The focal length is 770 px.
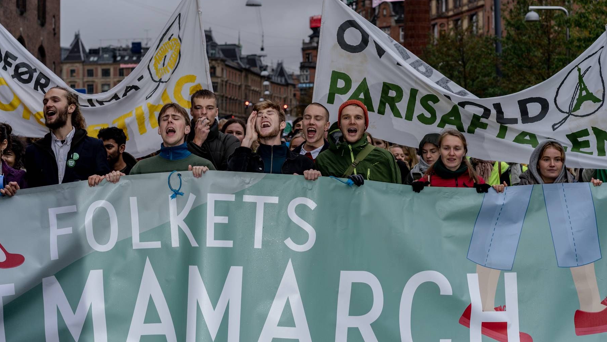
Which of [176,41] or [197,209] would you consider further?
[176,41]

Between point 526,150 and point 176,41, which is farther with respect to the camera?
point 176,41

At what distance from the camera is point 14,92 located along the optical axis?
21.9 ft

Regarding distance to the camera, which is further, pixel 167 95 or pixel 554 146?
pixel 167 95

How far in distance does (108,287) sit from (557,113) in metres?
3.62

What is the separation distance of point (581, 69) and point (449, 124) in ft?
3.57

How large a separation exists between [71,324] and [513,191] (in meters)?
2.97

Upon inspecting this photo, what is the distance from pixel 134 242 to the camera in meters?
4.81

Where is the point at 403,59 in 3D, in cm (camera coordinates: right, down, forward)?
(83, -92, 639)

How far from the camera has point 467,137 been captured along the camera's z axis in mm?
6165

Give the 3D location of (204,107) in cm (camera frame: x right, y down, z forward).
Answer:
(-80, -52, 622)

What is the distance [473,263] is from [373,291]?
2.33 ft

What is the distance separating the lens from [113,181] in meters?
4.89

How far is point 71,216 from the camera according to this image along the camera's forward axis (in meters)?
4.90

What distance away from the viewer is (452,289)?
4901 millimetres

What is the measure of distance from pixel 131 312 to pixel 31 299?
66 cm

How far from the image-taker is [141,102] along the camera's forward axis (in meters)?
7.08

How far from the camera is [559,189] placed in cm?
521

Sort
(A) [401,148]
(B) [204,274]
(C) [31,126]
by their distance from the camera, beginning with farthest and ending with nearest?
(A) [401,148], (C) [31,126], (B) [204,274]

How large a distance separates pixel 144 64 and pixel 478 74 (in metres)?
23.9

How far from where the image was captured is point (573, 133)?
5.92 meters

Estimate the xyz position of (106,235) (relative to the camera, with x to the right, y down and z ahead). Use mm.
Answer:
(-1239, 407, 4841)

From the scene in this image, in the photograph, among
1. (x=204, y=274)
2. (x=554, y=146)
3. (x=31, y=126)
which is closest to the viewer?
(x=204, y=274)
